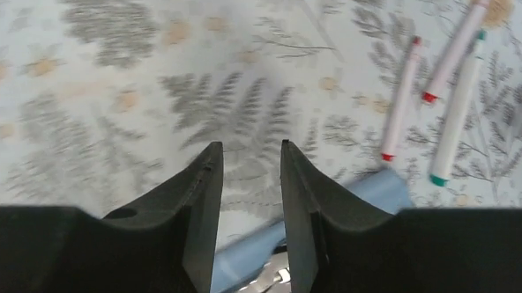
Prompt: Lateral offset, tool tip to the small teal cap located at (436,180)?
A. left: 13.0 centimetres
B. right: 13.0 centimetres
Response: B

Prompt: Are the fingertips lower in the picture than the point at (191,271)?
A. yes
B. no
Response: B

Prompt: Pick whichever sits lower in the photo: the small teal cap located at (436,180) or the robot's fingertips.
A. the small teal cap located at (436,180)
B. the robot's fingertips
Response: A

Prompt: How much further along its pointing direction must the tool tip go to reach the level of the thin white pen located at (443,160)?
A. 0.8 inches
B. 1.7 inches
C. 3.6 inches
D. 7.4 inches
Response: B

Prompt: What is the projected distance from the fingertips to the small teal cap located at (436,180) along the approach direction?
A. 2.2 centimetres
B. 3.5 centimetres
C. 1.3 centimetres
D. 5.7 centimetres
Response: B

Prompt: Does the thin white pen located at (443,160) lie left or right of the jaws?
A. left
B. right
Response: B

